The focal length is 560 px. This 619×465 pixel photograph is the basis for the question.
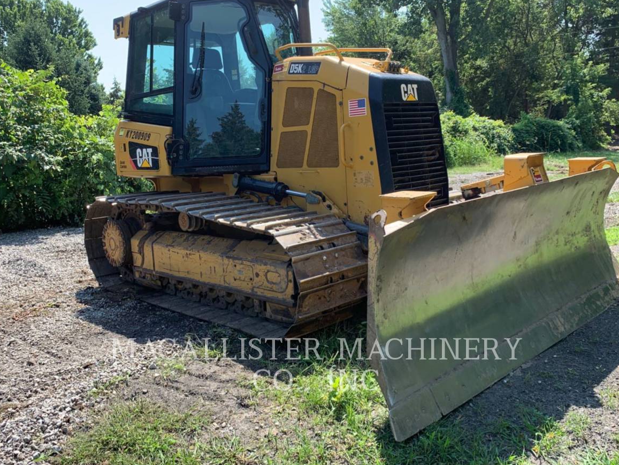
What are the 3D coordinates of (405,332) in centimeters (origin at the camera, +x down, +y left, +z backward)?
(58, -56, -330)

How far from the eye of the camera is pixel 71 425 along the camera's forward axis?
3.25 metres

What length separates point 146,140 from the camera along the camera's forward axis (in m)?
5.99

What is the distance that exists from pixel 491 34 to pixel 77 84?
22.8 m

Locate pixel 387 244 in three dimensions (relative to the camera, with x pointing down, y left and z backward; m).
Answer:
(0.07, -0.43, -3.08)

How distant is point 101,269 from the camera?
6504 millimetres

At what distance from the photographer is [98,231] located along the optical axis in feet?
21.6

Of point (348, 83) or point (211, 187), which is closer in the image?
point (348, 83)

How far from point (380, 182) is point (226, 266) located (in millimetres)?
1522

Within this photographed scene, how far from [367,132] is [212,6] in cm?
211

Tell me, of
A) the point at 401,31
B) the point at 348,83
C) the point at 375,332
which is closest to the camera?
the point at 375,332

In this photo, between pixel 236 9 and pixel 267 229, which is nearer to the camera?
pixel 267 229

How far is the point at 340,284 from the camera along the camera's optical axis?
14.3 ft

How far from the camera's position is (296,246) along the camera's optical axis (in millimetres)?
4137

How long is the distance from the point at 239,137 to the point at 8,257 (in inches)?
181

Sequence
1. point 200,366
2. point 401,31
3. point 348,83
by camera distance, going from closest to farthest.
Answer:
1. point 200,366
2. point 348,83
3. point 401,31

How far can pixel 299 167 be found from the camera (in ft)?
17.1

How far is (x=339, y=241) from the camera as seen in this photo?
4.47 metres

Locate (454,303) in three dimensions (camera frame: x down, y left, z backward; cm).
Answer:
(46, -94, -366)

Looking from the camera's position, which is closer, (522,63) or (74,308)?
(74,308)

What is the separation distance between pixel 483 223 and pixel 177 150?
3.29 metres

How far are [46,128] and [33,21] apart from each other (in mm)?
26918

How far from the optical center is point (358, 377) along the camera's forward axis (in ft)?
12.3
